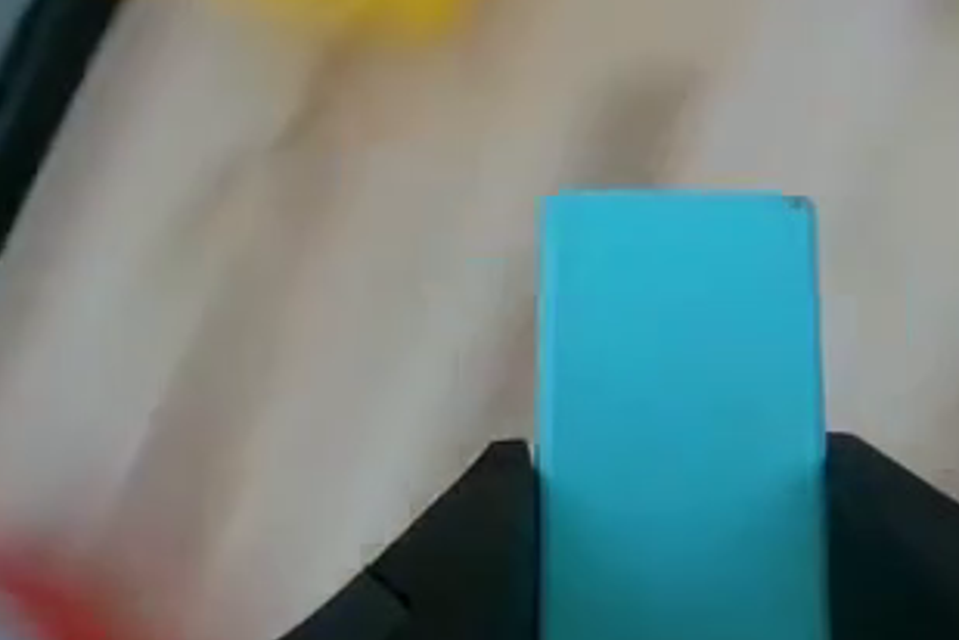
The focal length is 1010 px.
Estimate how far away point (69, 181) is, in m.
0.364
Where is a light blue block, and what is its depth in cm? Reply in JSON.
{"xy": [681, 495], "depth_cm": 9.3}
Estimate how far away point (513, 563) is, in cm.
8.1
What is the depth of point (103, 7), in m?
0.374
